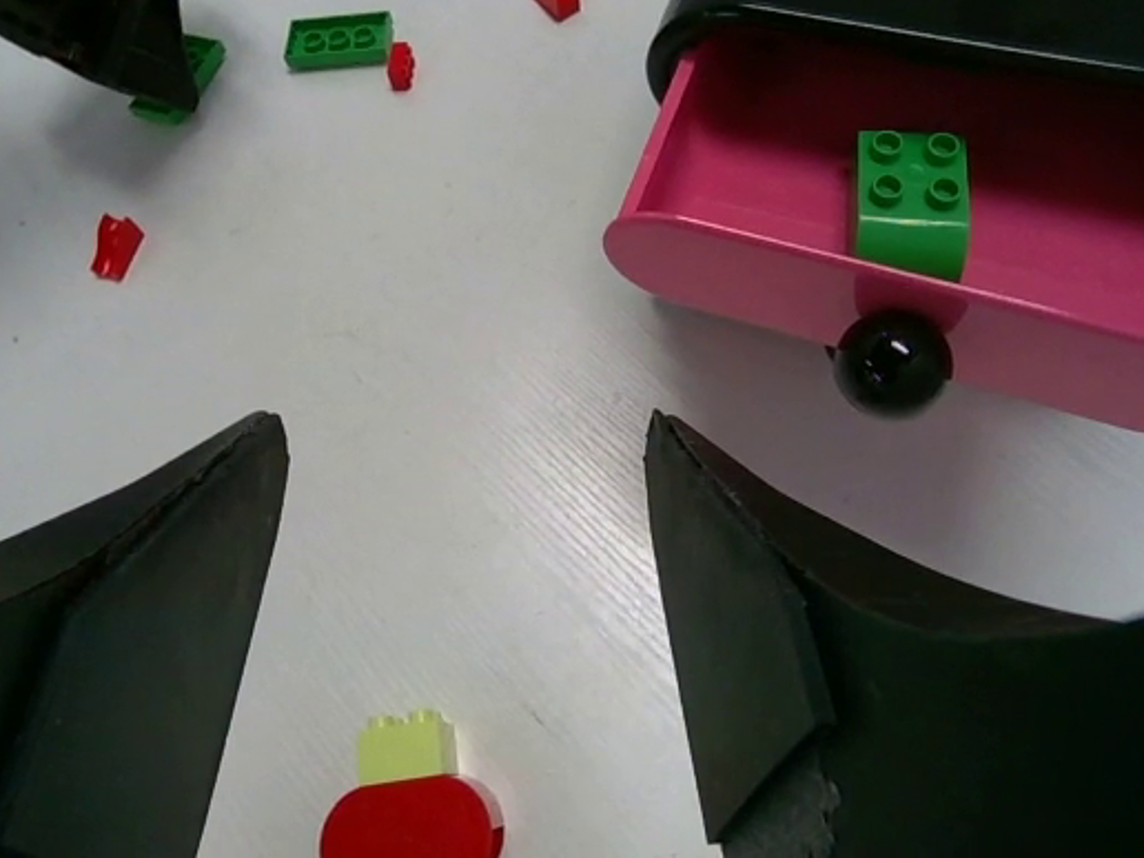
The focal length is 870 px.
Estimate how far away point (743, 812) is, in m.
0.09
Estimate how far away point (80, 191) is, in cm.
51.9
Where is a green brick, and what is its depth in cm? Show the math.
Location: (912, 176)
Edge pixels: (857, 203), (970, 208)
Apparent size = √((970 - 857)² + (208 - 203)²) = 113 px
True size ≈ 3.2 cm
Depth = focal length × true size / apparent size = 870 × 3.2 / 113 = 24.6 cm
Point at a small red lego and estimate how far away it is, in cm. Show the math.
Location: (118, 236)
Edge pixels: (112, 280), (123, 219)
Apparent size = √((123 - 112)² + (280 - 219)²) = 62 px
True size ≈ 3.5 cm
Depth = focal length × true size / apparent size = 870 × 3.5 / 62 = 49.1 cm
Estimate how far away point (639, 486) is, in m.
0.39
